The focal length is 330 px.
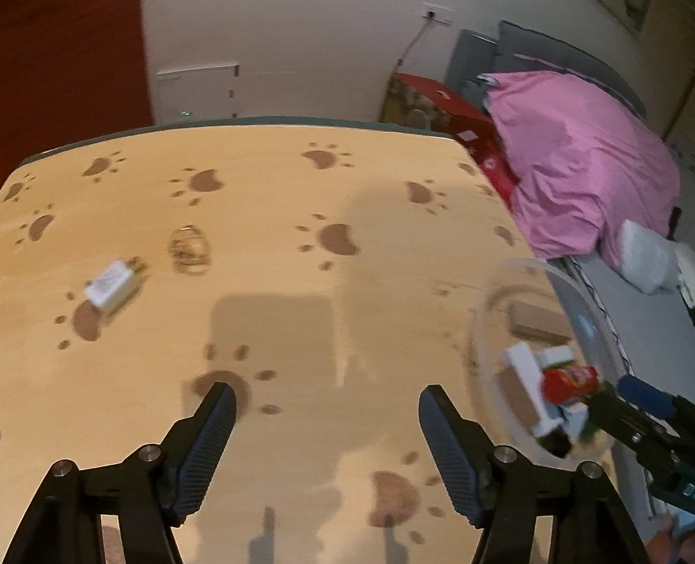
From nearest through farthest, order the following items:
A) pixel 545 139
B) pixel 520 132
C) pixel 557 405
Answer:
pixel 557 405 → pixel 545 139 → pixel 520 132

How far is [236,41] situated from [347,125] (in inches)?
48.45

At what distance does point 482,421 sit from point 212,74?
5.540 feet

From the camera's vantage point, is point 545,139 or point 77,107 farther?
point 545,139

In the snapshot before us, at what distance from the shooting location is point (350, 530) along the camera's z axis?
0.17m

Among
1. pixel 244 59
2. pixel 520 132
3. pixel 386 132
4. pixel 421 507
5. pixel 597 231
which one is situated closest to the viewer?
pixel 421 507

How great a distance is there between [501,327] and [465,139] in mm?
1209

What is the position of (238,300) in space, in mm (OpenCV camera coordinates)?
(-90, 15, 259)

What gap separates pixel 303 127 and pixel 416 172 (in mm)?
174

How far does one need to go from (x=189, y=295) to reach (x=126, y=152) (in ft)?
0.89

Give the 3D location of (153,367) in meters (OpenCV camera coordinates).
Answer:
(-0.147, 0.063, 0.210)

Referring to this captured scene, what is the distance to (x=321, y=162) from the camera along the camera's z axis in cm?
38.9

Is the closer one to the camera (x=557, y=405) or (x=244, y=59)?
(x=557, y=405)

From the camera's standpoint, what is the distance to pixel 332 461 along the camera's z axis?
0.665 feet

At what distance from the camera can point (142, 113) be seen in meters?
1.12

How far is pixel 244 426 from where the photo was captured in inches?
8.03

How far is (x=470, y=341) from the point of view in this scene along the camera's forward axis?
28.6cm

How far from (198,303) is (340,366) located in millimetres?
127

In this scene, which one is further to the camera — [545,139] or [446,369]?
[545,139]

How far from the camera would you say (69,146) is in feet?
1.12

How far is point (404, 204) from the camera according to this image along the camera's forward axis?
37.4cm

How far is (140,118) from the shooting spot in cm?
110.3

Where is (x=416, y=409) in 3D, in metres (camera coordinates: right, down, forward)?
(0.055, 0.099, 0.238)
